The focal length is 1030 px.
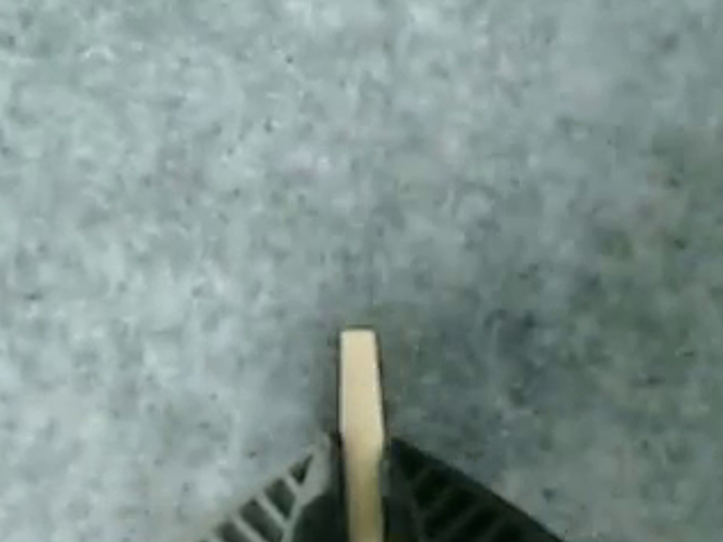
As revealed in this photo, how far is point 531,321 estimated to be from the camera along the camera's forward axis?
118 millimetres

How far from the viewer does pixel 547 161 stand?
116 millimetres

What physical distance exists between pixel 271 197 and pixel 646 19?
46 mm

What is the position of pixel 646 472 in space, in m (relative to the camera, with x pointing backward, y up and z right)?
(-0.119, -0.024, 0.034)

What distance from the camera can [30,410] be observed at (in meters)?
0.125

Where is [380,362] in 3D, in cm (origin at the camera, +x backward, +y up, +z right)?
(-12.0, -1.1, 0.2)

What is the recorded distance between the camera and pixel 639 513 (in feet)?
0.393

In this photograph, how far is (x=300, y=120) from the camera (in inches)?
4.65

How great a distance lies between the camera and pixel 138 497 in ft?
0.410

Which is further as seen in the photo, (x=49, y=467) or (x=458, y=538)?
(x=49, y=467)

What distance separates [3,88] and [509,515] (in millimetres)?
73

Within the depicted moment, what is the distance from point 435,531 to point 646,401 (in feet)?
0.100

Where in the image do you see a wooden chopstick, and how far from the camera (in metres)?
[358, 385], 0.121 metres

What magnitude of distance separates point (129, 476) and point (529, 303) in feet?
0.170

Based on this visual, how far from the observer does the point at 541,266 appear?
0.117m

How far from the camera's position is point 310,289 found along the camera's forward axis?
120 mm
